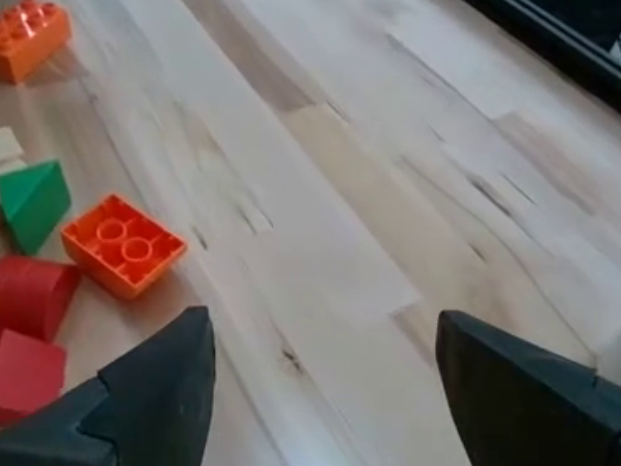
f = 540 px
gripper close to the orange brick seen at <10, 47>: should it move right or left to back off?
right
Is a 40 cm forward movement of the gripper going to undershoot the orange brick seen at <10, 47> with the fingertips? (Y/N)
N
